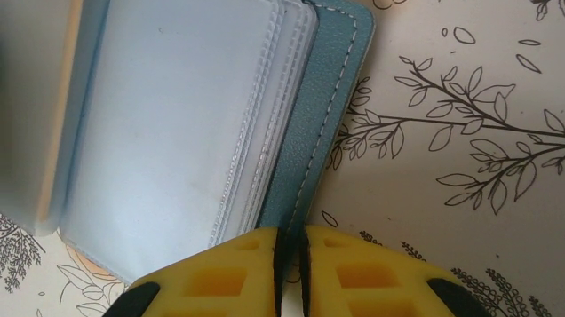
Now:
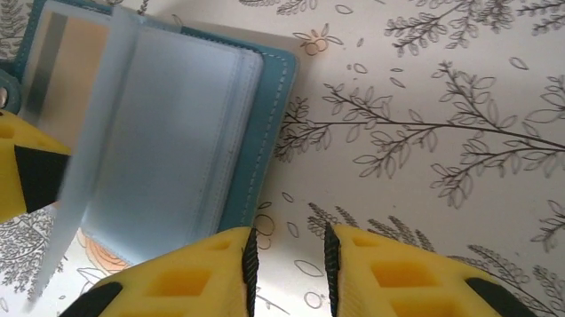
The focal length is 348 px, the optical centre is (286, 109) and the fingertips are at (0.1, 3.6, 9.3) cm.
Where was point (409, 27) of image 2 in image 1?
out of view
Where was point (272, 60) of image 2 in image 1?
[332, 17]
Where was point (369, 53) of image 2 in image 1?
[482, 11]
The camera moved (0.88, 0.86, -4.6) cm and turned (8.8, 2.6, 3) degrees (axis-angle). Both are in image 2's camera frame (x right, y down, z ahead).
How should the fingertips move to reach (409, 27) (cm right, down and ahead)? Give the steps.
Match in image 1: out of view, so can't triangulate
Depth ≈ 12.2 cm
Right of the camera = (x - centre x) * depth / focal length = (409 - 286) * 12.2 / 348 = 4.3 cm
Down from the camera = (y - centre y) * depth / focal length = (27 - 109) * 12.2 / 348 = -2.9 cm
From the fingertips = (right, down, depth) - fingertips = (4.3, -2.9, 12.2) - (0.1, 3.6, 9.3) = (4.2, -6.5, 2.9) cm
Would closing now pinch that exact spot? no
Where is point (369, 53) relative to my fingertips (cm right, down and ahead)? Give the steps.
Match in image 1: (482, 11)
Lens distortion: small
Without the rotation = (482, 11) rotated by (-8.8, -2.6, -3) degrees = (452, 59)
Shift in x = 452 - 369 = 83 px
Pixels from centre = 452 - 286 = 166 px
Depth = (focal length * move right - pixels from centre * move ahead) / shift = (348 * 0.88 - 166 * (-4.6)) / 83 = (306.24 - (-763.6)) / 83 = 1069.84 / 83 = 12.9 cm
Right of the camera = (x - centre x) * depth / focal length = (369 - 286) * 12.9 / 348 = 3.1 cm
Down from the camera = (y - centre y) * depth / focal length = (53 - 109) * 12.9 / 348 = -2.1 cm
From the fingertips = (right, down, depth) - fingertips = (3.1, -2.1, 12.9) - (0.1, 3.6, 9.3) = (3.0, -5.7, 3.6) cm
Would closing now pinch that exact spot? no
